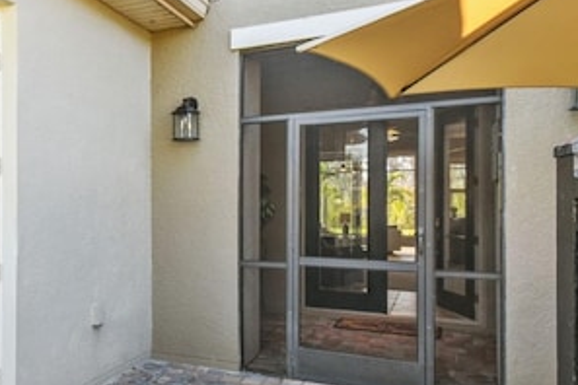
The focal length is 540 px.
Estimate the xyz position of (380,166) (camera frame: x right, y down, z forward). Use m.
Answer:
(0.68, -0.21, 4.70)

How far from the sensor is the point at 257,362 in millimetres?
4938

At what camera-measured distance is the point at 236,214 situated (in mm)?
4748

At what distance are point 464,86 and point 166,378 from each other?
3.14 metres

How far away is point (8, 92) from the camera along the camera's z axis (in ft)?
10.4

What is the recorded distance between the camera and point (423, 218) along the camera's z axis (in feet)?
14.6

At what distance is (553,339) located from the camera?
165 inches

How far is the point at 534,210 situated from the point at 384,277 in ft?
3.97

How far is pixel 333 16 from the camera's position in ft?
15.0

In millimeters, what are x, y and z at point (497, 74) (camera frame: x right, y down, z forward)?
(980, -584, 3025)

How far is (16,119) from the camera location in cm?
318

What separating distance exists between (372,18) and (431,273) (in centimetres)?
260

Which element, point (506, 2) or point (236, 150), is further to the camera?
point (236, 150)

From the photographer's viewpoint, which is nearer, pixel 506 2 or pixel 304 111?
pixel 506 2

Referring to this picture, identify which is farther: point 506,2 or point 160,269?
point 160,269

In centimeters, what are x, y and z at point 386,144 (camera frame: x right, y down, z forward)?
(71, -38, 464)

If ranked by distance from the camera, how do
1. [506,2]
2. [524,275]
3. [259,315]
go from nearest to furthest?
[506,2] < [524,275] < [259,315]

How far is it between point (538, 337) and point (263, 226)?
2203mm

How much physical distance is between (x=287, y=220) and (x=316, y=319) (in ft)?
3.01

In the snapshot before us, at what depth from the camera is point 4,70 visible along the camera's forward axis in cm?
318

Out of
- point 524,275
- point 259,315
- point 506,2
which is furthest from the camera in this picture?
point 259,315

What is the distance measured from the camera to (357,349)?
475 cm

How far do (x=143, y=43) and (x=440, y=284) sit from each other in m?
3.32
